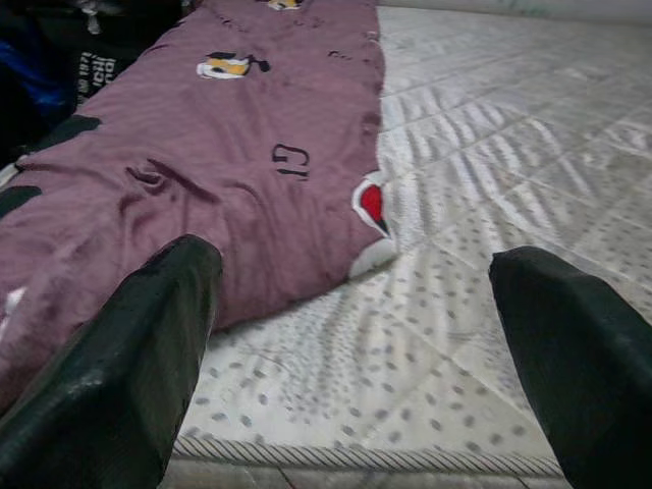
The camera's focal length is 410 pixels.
distance from camera to the mattress at (489, 233)? (in centimeters) A rough figure will do. Return JSON.
Answer: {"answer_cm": 43}
distance from camera to pixel (62, 258)? (in centimeters) A rough figure will do. Return JSON.
Answer: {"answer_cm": 25}
Distance of pixel (579, 358) from the lens? (in centimeters) A rough figure will do. Return JSON.
Answer: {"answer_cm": 7}
Compute the depth of pixel (127, 212) in camera coordinates. (in centimeters) A rough figure will do. Return JSON.
Answer: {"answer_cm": 30}
Seen from the camera, which is farther off, pixel (350, 447) or pixel (32, 165)? Return JSON.
Answer: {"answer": "pixel (32, 165)"}
Calculate the distance from the mattress at (489, 233) to pixel (62, 258). (in centimeters) A rough figure will do. Return JSON.
Answer: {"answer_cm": 38}
Checking: how far is pixel (367, 187) from my camera right now? (in centimeters) A rough figure will do. Return JSON.
Answer: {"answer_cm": 42}
Distance of pixel (267, 75) from the lens? (in centimeters) A rough figure will do. Return JSON.
Answer: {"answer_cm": 69}
